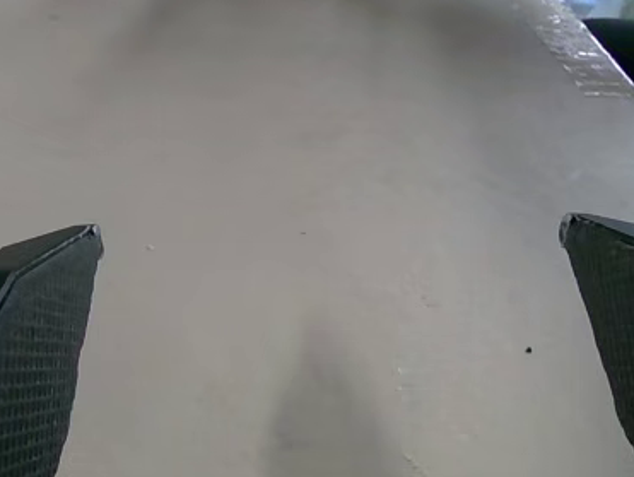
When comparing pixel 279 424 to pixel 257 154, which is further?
pixel 257 154

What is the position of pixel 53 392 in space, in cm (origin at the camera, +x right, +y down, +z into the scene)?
(-3.2, 1.9, 8.2)

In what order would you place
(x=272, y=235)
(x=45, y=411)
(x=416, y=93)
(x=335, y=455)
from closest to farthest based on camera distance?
1. (x=45, y=411)
2. (x=335, y=455)
3. (x=272, y=235)
4. (x=416, y=93)

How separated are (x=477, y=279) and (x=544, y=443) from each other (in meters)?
0.051

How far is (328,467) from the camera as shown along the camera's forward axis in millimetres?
141

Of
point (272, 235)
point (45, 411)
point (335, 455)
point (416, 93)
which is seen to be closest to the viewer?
point (45, 411)

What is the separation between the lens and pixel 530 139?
247 millimetres

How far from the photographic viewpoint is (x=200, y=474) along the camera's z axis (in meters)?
0.138

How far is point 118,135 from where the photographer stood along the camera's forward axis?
0.762 feet

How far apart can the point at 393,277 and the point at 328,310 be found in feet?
0.072

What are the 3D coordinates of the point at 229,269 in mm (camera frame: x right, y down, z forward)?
(-24, 8, 184)

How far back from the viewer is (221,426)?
0.147 metres

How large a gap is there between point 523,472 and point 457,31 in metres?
0.233

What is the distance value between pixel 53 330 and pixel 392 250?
0.124 meters

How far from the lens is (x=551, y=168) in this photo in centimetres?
23.2

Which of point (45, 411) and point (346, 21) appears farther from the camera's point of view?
point (346, 21)

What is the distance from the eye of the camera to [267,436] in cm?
14.6

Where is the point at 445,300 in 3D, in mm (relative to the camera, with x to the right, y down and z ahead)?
(34, 16, 180)

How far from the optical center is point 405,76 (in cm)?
28.0

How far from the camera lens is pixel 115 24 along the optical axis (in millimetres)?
308

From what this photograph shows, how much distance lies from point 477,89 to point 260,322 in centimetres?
15.6

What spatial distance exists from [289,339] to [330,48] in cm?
17.2

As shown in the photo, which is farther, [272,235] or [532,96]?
[532,96]
